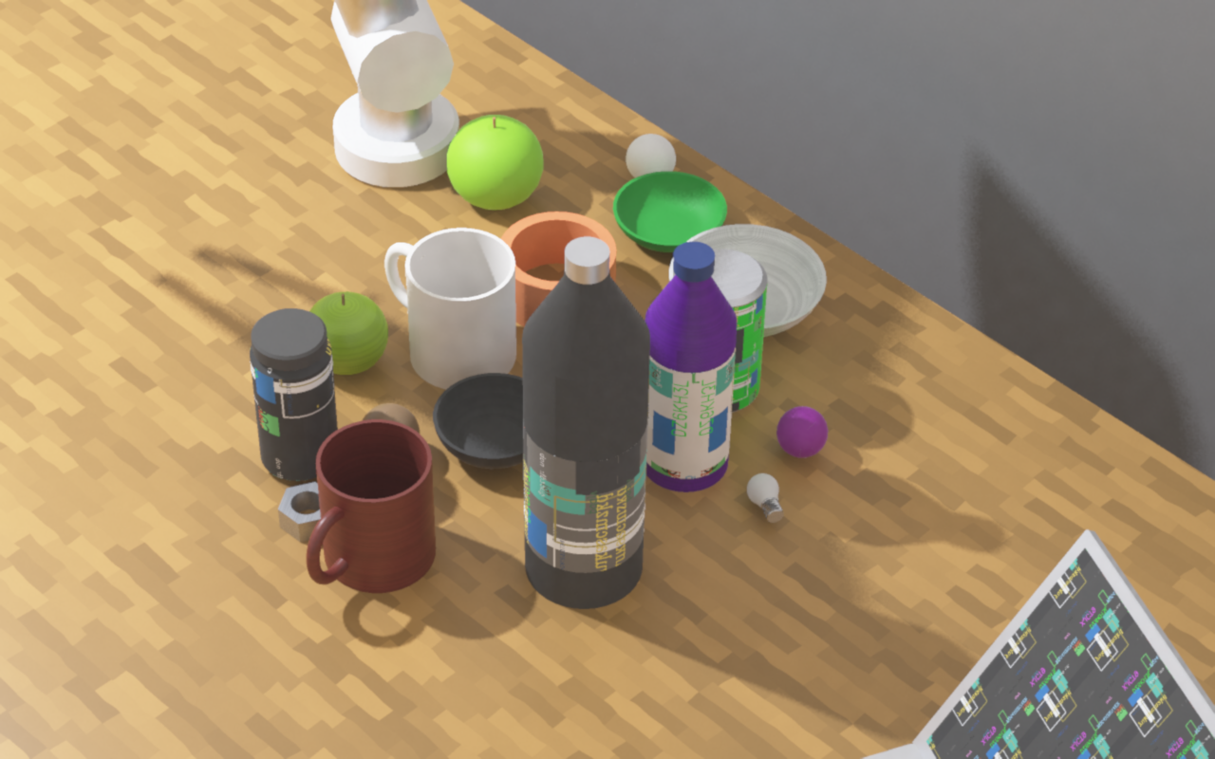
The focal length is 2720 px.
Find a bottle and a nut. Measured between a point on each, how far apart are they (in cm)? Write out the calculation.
Bottle: pixel (585, 435), depth ≈ 186.9 cm
Nut: pixel (298, 504), depth ≈ 205.4 cm
Difference in the image plane ≈ 22.5 cm
Depth difference = 205.4 − 186.9 = 18.5 cm
Straight-line distance = √(difference in the image plane² + depth difference²) = √(22.5² + 18.5²) = 29.1 cm
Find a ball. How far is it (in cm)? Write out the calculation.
Position in the image: (802, 432)
Opposite edges: (776, 432), (827, 432)
Size in pixels = 827 − 776 = 51 px
Actual size ≈ 3.9 cm
Depth = focal length × actual size ÷ size in pixels = 2720 × 3.9 ÷ 51 = 208.0 cm
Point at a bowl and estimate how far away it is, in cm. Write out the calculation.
Position in the image: (667, 209)
Opposite edges: (622, 231), (712, 184)
Size in pixels = √((712 − 622)² + (231 − 184)²) = 102 px
Actual size ≈ 8.9 cm
Depth = focal length × actual size ÷ size in pixels = 2720 × 8.9 ÷ 102 = 237.3 cm
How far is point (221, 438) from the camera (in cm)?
211.6
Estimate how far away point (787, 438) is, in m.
2.087
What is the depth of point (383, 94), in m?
2.268
